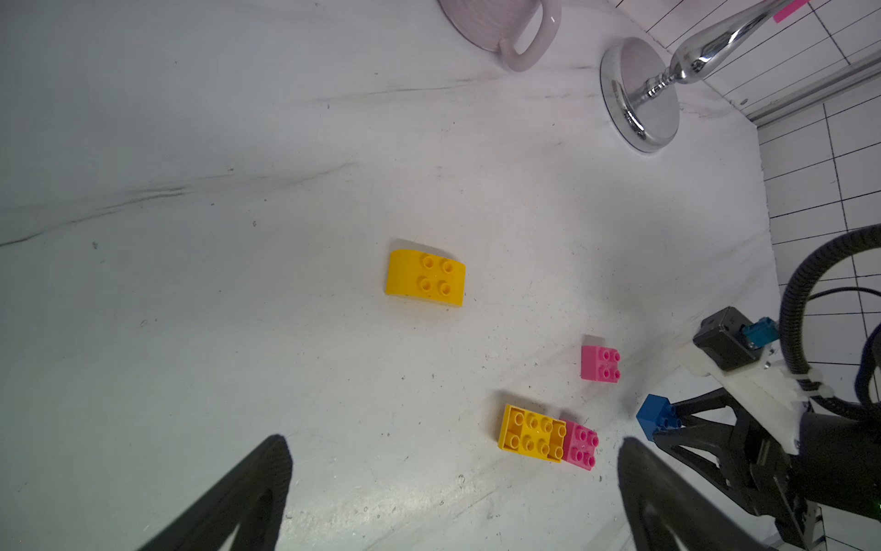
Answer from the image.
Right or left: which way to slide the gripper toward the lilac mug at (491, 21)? right
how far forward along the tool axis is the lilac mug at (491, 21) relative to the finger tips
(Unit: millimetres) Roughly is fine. approximately 284 mm
